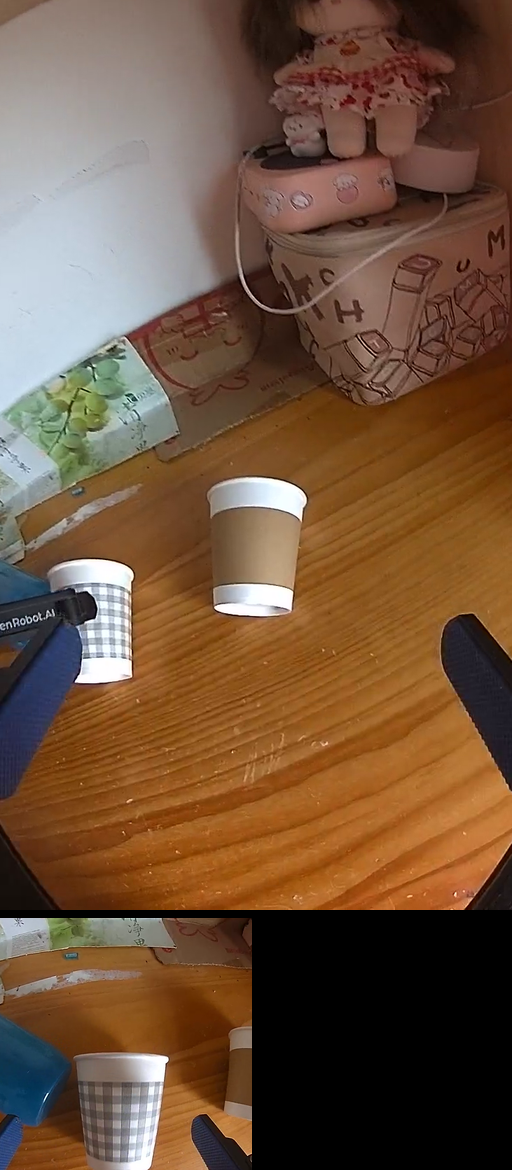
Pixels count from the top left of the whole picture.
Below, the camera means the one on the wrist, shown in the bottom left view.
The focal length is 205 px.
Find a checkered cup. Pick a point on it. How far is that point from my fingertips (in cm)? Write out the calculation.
Where the fingertips would meet: at (104, 1111), depth: about 13.1 cm
Checkered cup: at (121, 1113), depth: about 12.7 cm
Forward = object depth - fingertip depth = 12.7 - 13.1 = -0.4 cm
Right of the fingertips: about 1.1 cm
Down from the fingertips: about 0.1 cm
Straight-line distance = sqrt(forward^2 + right^2 + down^2) = sqrt((-0.4)^2 + 1.1^2 + 0.1^2) = 1.2 cm
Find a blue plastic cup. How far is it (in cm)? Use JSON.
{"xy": [4, 1065], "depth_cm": 13.5}
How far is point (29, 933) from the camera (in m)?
0.221
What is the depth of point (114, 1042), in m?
0.200
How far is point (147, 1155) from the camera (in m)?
0.133
